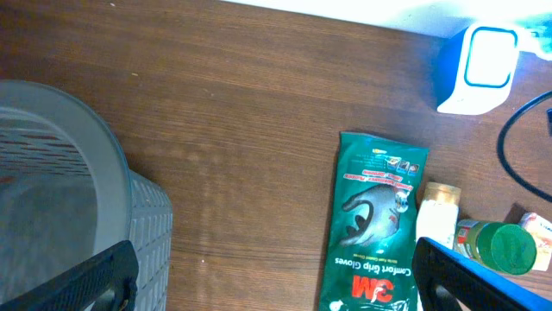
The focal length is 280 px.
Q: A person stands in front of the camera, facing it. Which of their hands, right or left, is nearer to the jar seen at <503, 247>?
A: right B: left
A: B
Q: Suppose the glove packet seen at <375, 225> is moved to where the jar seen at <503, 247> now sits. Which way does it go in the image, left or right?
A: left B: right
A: B
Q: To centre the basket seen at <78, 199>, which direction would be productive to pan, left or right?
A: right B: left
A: B
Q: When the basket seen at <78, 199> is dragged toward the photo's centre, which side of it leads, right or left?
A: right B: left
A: A
